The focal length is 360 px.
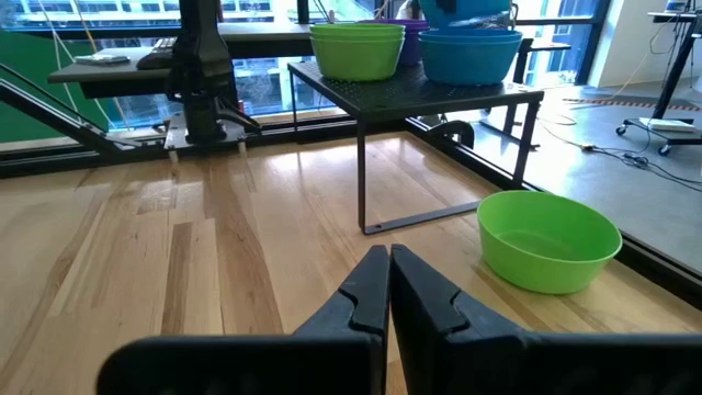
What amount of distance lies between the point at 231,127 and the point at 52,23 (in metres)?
2.577

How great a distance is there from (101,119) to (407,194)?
2.654 meters

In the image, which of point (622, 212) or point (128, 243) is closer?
point (128, 243)

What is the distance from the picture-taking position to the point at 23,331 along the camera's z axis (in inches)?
10.79

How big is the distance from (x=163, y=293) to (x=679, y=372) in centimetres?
34.8

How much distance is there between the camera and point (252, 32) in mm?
1067

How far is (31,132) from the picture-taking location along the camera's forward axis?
7.486 feet

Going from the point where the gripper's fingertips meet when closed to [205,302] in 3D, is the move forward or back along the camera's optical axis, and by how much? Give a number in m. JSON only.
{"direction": "forward", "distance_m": 0.192}

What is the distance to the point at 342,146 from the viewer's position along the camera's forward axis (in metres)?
0.629

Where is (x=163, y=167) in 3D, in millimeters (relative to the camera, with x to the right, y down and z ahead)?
(-301, -50, 551)

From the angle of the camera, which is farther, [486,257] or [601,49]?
[601,49]

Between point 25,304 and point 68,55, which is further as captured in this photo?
point 68,55

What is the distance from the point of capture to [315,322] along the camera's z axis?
0.061 meters

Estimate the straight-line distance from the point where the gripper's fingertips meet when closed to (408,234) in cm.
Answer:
28.5

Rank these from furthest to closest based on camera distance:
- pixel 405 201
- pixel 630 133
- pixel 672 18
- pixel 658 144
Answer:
pixel 630 133 > pixel 658 144 > pixel 672 18 > pixel 405 201

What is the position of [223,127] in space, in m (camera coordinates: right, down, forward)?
(-0.236, -0.126, 0.625)

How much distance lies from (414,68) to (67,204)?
49.7cm

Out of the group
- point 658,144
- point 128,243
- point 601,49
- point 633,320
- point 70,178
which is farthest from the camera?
point 601,49

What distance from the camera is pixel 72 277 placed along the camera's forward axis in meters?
0.328

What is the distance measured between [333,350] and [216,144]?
1.996ft

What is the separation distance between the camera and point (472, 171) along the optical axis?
533 millimetres

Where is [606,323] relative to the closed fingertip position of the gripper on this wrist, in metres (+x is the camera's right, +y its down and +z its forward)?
(0.187, 0.080, 0.170)

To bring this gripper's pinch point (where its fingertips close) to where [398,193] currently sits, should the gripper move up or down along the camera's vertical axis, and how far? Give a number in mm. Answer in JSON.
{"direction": "up", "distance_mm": 26}

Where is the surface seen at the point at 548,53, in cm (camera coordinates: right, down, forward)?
(245.3, -186.7, 450.7)

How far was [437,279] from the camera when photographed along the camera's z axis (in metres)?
0.078

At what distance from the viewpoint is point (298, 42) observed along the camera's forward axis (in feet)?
3.649

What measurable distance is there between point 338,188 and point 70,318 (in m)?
0.310
